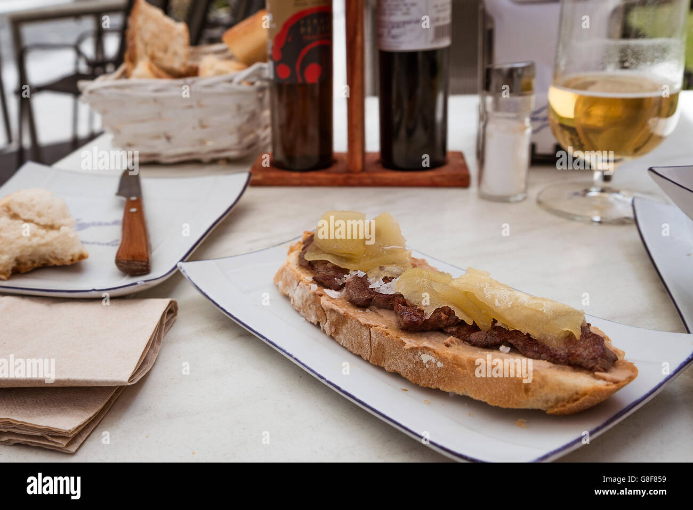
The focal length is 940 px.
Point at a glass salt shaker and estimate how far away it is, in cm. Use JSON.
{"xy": [506, 131], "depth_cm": 72.3}
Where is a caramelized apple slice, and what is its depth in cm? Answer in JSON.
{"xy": [491, 304], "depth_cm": 45.9}
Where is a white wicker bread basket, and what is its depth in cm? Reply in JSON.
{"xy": [185, 112], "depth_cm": 81.2}
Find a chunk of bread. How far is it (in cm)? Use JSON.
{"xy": [446, 351], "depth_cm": 46.0}
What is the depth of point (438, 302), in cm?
47.8
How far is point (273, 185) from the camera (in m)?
0.817
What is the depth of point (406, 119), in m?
0.770
